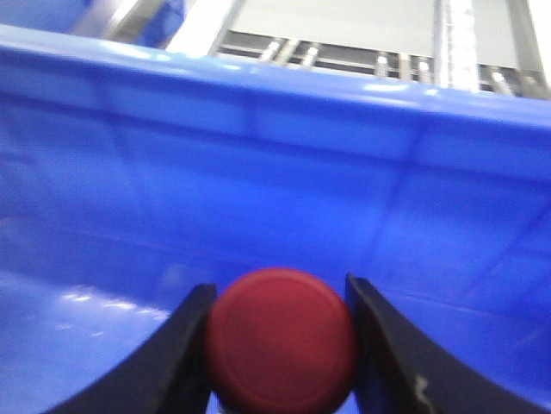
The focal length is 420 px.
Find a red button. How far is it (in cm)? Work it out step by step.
Location: (281, 340)
Edge pixels: (206, 341), (356, 341)
Span in pixels = 356 - 206 = 150 px
Real span ≈ 3.5 cm
Depth = focal length · real span / span in pixels = 420 · 3.5 / 150 = 9.8 cm
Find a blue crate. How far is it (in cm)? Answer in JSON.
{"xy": [161, 172], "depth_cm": 23.4}
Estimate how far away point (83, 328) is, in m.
0.273
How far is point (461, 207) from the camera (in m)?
0.202
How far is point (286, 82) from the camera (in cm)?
17.3
